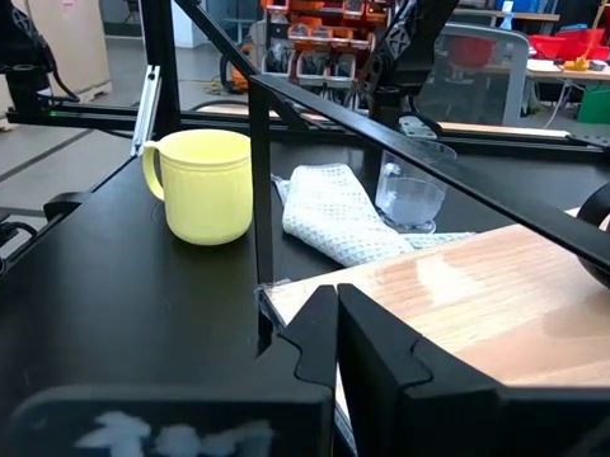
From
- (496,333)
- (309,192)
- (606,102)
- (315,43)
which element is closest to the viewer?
(496,333)

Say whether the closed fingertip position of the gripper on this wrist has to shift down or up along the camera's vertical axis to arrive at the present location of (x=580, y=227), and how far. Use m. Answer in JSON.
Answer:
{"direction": "up", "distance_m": 0.019}

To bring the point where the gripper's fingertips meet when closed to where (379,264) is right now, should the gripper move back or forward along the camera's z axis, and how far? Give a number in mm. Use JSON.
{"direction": "forward", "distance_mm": 198}

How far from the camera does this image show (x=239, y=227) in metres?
0.383

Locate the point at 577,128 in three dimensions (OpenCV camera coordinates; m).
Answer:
(2.299, -0.843, 3.517)

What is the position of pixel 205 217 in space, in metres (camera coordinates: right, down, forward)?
(-0.088, -0.010, 0.360)

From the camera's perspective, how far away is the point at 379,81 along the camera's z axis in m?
0.631

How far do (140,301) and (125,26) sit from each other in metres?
4.858

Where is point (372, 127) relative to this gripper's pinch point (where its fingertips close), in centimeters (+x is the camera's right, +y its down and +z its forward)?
(1.4, -5.1, 2.1)

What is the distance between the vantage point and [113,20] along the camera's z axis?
13.477 feet

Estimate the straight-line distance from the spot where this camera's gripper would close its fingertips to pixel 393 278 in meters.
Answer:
0.194

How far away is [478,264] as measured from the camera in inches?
12.38

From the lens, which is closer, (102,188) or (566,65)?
(102,188)

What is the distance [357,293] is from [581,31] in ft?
9.269

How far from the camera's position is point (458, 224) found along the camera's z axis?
453 mm

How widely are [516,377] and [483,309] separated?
0.179 ft

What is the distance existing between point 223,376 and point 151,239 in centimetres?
18.1

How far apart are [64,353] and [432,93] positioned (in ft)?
3.928

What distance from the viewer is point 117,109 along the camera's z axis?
70.1 centimetres

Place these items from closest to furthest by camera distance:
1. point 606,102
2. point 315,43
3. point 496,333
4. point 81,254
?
point 496,333 < point 81,254 < point 315,43 < point 606,102

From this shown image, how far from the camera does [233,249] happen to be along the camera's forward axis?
0.386 m

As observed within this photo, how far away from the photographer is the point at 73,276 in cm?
33.7

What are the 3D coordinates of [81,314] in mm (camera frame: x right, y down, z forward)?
(-166, 64, 300)

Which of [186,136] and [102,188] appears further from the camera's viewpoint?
[102,188]

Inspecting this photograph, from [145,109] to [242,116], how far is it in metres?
0.169

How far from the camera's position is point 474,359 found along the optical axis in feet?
0.763

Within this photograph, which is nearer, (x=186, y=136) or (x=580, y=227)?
(x=580, y=227)
